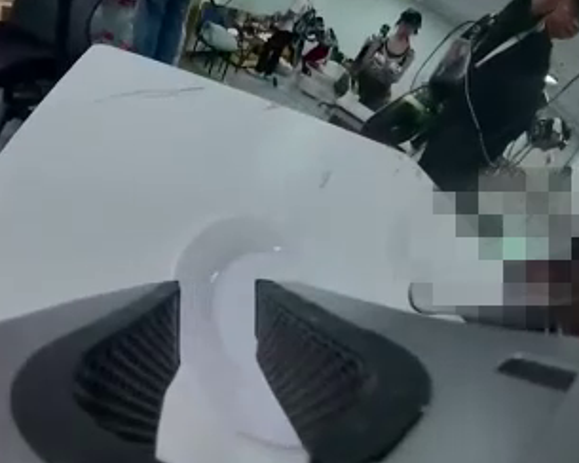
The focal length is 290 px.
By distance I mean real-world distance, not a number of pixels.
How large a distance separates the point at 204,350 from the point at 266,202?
14.9cm

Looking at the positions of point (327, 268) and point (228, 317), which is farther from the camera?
point (327, 268)

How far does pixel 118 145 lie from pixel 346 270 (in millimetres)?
228

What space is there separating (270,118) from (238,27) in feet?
13.533

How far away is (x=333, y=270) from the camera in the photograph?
25.8cm

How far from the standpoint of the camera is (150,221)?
7.21 inches

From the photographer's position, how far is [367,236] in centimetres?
32.5

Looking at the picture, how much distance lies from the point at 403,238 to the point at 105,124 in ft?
1.181

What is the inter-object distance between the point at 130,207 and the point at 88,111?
122 mm

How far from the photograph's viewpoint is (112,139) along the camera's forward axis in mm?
203

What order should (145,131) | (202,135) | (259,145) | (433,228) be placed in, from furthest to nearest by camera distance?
(433,228) > (259,145) > (202,135) > (145,131)

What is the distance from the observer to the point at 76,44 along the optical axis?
730mm

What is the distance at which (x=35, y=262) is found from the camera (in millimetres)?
120

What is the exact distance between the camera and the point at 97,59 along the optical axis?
260 mm

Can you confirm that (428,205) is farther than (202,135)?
Yes

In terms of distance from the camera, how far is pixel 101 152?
0.189 metres

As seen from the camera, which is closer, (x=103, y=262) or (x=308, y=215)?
(x=103, y=262)

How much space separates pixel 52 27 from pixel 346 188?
123.7cm

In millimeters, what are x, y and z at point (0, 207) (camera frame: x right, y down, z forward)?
(-166, -1, 118)

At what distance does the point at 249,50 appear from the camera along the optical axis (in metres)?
3.863

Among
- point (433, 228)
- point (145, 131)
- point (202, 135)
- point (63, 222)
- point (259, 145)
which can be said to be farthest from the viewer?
point (433, 228)

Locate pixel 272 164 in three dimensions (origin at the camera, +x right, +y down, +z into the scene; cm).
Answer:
(-1.8, -7.5, 32.0)

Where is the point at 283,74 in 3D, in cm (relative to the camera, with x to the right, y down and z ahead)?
(-0.9, -255.5, 428.0)
